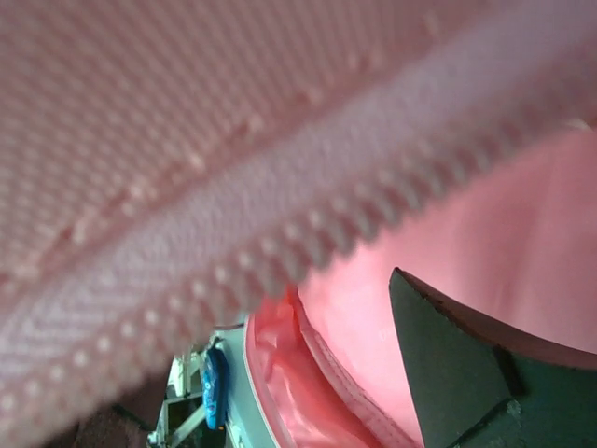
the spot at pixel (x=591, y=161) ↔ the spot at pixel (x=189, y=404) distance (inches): 135.1
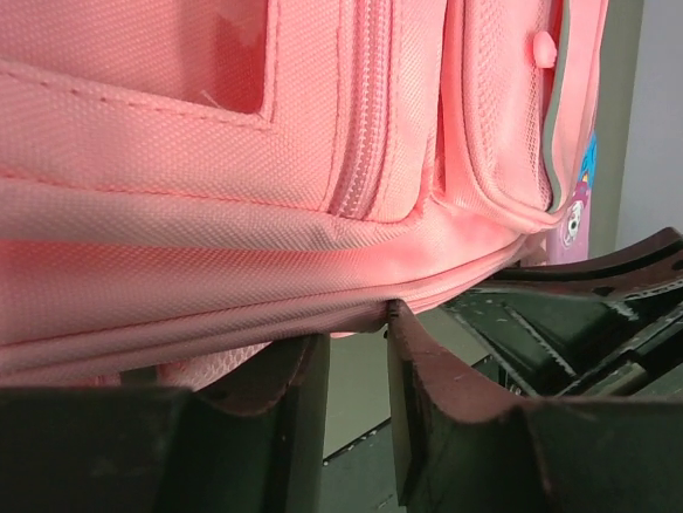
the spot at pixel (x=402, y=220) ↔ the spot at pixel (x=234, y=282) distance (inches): 2.3
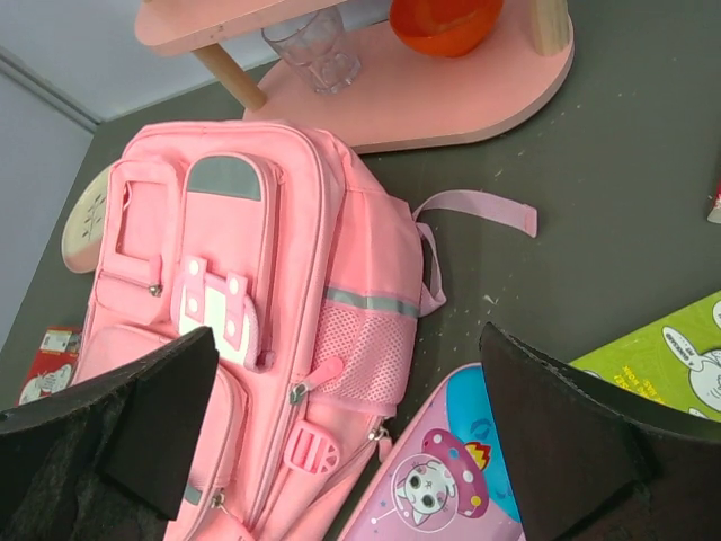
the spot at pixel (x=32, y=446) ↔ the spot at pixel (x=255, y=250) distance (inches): 10.5
